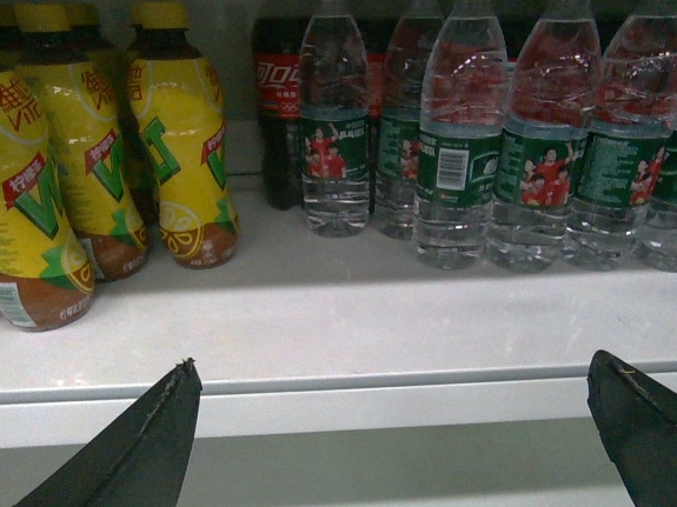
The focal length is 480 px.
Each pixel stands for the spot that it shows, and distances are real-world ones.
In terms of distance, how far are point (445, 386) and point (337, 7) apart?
0.307 m

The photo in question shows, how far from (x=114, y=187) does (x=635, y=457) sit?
379mm

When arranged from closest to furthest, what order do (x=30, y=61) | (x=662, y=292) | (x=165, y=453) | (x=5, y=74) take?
1. (x=165, y=453)
2. (x=5, y=74)
3. (x=30, y=61)
4. (x=662, y=292)

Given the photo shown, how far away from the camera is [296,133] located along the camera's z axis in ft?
1.539

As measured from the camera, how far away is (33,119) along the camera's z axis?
29.4cm

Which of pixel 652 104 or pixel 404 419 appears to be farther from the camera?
pixel 652 104

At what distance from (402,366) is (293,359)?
2.81 inches

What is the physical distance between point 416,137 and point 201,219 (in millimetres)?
192

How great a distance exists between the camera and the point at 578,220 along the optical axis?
0.392 m

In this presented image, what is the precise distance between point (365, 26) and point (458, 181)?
17.2 cm

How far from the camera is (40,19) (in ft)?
1.055

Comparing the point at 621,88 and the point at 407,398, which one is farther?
the point at 621,88

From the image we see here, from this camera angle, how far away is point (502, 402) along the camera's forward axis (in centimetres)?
29.8

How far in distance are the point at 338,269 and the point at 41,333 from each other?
229mm

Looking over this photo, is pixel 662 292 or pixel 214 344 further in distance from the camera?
pixel 662 292

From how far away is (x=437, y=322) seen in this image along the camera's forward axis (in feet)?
1.128

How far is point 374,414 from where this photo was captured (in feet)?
0.969

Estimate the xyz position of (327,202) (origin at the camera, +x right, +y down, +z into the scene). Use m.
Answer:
(-0.010, -0.047, 0.452)

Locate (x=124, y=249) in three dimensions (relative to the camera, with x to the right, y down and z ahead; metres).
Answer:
(-0.174, -0.002, 0.390)

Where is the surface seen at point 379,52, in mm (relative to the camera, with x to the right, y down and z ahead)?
(37, -178, 426)

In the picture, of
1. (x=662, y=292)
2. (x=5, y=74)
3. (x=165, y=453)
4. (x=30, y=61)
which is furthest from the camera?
(x=662, y=292)

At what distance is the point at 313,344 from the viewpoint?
1.069 feet

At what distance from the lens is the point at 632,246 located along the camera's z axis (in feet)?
1.301
